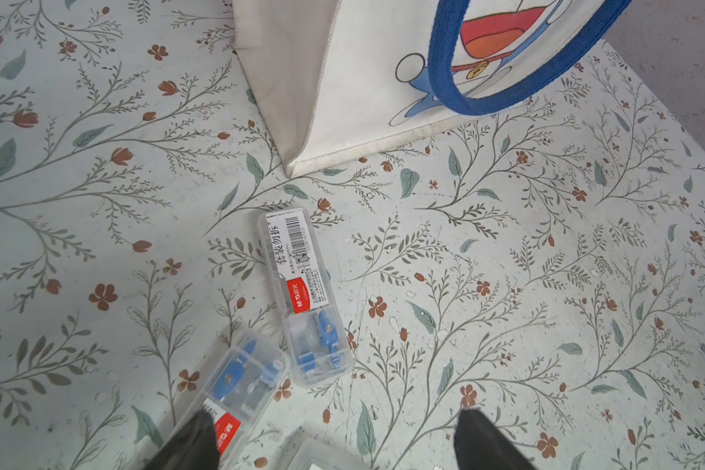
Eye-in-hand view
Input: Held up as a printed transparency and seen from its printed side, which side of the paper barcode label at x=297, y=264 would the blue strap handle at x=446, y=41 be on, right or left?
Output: right
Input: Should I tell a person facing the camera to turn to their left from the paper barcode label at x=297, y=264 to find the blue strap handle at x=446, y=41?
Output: yes
